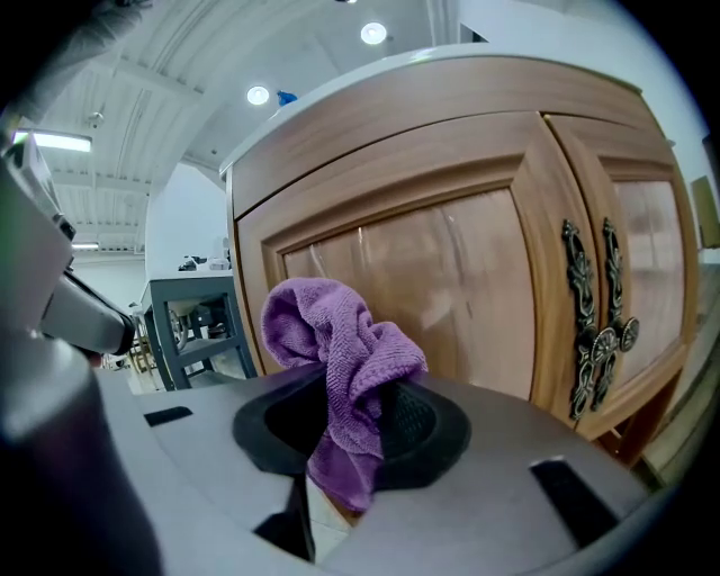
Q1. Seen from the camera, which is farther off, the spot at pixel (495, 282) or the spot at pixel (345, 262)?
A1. The spot at pixel (345, 262)

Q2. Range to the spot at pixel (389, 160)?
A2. 9.2 centimetres

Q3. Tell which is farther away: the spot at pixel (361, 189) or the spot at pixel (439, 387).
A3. The spot at pixel (361, 189)

